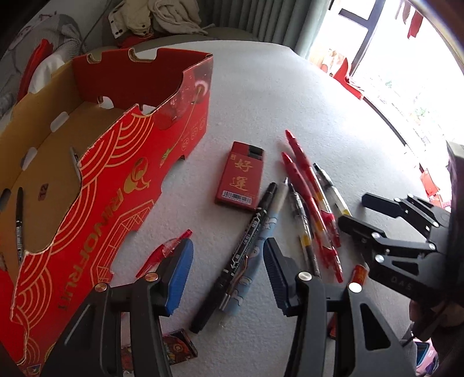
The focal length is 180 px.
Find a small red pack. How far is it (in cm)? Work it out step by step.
Position in the image: (240, 177)
Edge pixels: (223, 171), (261, 180)
Size in the image = sqrt((261 - 223)^2 + (180 - 171)^2) = 39 px
True size: about 3.4 cm
Depth = focal length * true size / size in the image = 180 * 3.4 / 39 = 15.7 cm
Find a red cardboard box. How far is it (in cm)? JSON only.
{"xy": [86, 203], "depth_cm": 6.9}
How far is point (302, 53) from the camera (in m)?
0.577
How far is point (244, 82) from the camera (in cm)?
25.1
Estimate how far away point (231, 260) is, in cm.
12.6
